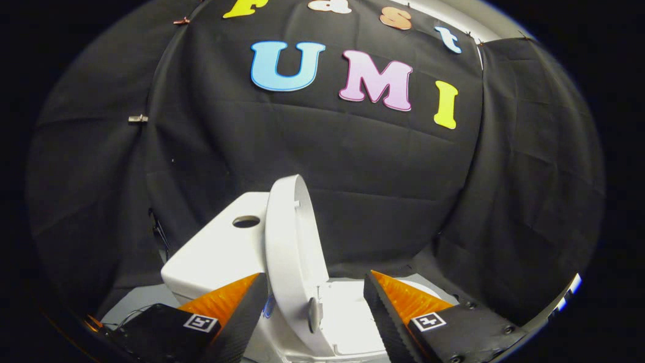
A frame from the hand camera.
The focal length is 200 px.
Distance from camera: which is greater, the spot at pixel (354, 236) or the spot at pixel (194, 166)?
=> Between the spot at pixel (194, 166) and the spot at pixel (354, 236), the one that lies farther from the camera is the spot at pixel (354, 236).
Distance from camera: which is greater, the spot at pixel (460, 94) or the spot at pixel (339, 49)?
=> Between the spot at pixel (339, 49) and the spot at pixel (460, 94), the one that lies farther from the camera is the spot at pixel (460, 94).
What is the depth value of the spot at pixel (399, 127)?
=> The spot at pixel (399, 127) is at a depth of 32.1 in.
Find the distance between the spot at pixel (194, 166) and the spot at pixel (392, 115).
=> The distance of the spot at pixel (194, 166) from the spot at pixel (392, 115) is about 35.1 in.
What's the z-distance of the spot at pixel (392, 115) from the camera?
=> The distance between the camera and the spot at pixel (392, 115) comes out to 31.3 in.
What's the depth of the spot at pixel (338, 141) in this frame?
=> The spot at pixel (338, 141) appears at a camera distance of 31.1 in.
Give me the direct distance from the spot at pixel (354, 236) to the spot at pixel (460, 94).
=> The 3D distance between the spot at pixel (354, 236) and the spot at pixel (460, 94) comes to 42.6 in.
